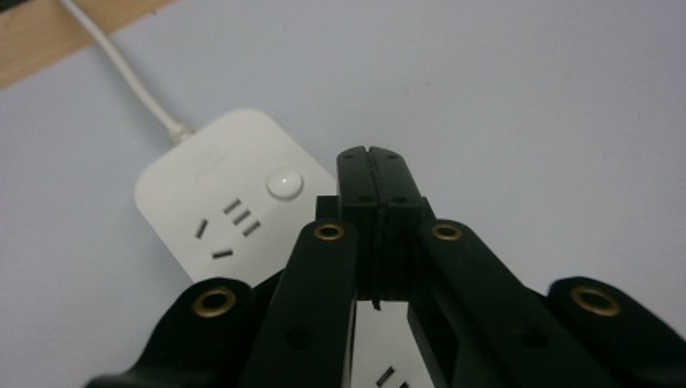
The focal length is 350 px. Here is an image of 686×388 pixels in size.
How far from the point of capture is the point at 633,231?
0.569ft

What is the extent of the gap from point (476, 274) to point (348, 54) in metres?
0.18

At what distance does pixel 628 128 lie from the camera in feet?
0.66

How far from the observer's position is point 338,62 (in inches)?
8.48

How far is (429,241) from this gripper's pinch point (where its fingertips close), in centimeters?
3.8

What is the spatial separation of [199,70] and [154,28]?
50mm

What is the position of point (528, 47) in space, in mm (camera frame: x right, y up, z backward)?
(120, 95, -226)

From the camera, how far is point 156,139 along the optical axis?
0.616ft

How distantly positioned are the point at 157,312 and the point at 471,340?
0.14 metres

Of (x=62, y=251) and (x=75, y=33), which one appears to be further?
(x=75, y=33)

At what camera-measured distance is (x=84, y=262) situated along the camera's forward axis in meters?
0.16

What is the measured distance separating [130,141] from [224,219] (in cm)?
9.1

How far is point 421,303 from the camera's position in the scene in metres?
0.08

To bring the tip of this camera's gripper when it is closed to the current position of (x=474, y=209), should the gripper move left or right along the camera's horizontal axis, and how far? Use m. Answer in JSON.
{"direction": "right", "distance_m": 0.056}

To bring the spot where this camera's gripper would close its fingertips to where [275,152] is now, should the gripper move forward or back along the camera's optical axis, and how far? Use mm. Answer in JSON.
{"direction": "forward", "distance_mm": 40}

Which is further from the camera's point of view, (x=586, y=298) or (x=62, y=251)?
(x=62, y=251)

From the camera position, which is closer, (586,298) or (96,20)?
(586,298)

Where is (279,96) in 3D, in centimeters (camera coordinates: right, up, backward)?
(-3.7, 5.7, -20.3)

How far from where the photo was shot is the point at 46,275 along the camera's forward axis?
0.16m

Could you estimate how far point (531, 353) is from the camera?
4.9 cm

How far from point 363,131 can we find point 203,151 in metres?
0.09

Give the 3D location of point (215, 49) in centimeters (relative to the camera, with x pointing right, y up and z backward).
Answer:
(-7.9, 9.0, -21.7)

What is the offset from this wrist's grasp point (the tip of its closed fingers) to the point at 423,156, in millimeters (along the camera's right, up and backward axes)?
(33, 23, -77)

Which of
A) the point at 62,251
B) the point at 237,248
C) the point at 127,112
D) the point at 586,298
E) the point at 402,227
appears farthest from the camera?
the point at 127,112

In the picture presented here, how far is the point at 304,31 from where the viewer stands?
0.23 meters

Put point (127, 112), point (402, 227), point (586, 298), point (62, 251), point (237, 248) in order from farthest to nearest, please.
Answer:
point (127, 112), point (62, 251), point (237, 248), point (402, 227), point (586, 298)

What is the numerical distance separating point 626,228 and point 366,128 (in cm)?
14.1
